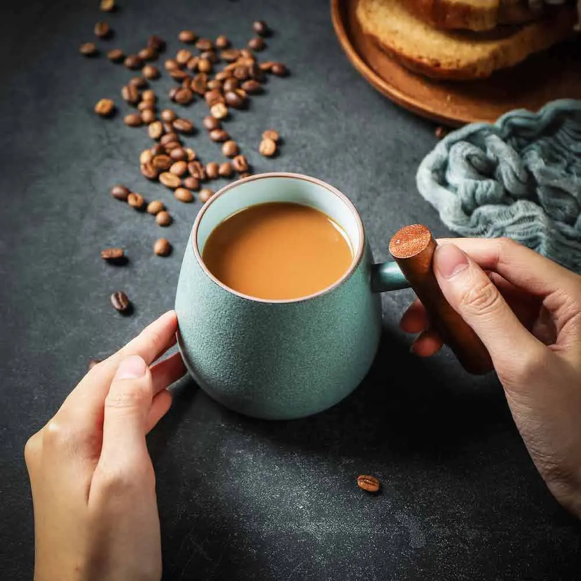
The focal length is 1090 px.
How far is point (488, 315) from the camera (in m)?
0.496
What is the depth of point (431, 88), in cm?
71.0
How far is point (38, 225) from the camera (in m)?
0.663
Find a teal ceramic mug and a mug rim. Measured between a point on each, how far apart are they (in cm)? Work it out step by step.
Teal ceramic mug: pixel (282, 330), depth ≈ 49.4 cm
Mug rim: pixel (295, 177), depth ≈ 52.7 cm
Difference across the image ≈ 7.3 cm
Depth difference = 52.7 − 49.4 = 3.3 cm
Straight-line distance = √(difference across the image² + depth difference²) = √(7.3² + 3.3²) = 8.0 cm
